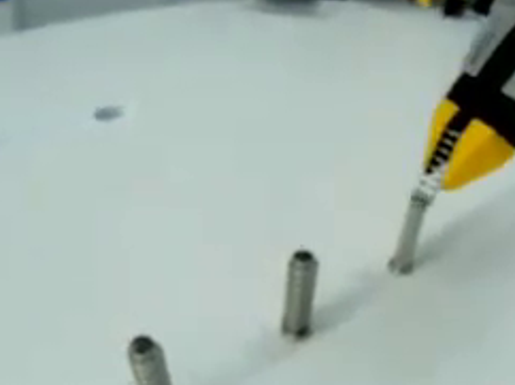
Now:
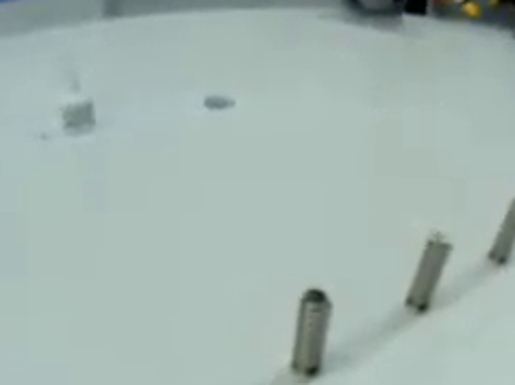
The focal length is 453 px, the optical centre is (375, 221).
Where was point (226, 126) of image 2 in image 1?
[116, 139]
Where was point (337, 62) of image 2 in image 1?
[242, 56]
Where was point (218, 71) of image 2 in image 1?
[112, 80]
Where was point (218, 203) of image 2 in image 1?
[91, 229]
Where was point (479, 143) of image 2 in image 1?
[390, 131]
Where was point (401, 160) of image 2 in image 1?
[297, 159]
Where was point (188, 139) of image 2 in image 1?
[71, 158]
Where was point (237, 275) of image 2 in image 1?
[103, 312]
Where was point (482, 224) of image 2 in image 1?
[385, 224]
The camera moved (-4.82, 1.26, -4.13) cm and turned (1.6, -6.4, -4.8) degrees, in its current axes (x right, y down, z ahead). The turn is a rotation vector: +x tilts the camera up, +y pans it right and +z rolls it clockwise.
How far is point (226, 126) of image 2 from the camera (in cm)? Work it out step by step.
In image 1: (116, 139)
Lens distortion: too large to triangulate
Depth by eye ≈ 45.6 cm
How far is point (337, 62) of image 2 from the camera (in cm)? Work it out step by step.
In image 1: (242, 56)
Lens distortion: too large to triangulate
Depth by eye ≈ 71.9 cm
